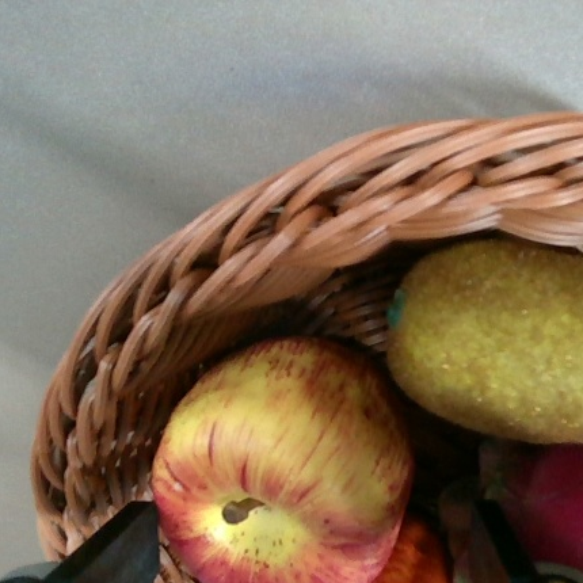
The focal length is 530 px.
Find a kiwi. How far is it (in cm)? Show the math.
Position in the image: (524, 342)
Opposite edges: (511, 438), (553, 248)
Size in pixels = √((553 - 511)² + (438 - 248)²) = 195 px
Real size ≈ 4.2 cm
Distance from the camera = focal length × real size / size in pixels = 530 × 4.2 / 195 = 11.4 cm
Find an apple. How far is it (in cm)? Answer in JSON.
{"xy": [282, 471], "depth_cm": 11.8}
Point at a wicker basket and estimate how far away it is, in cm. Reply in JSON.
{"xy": [307, 251], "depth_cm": 10.2}
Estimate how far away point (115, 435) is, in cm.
14.0
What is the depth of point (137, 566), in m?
0.136
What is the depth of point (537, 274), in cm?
10.9
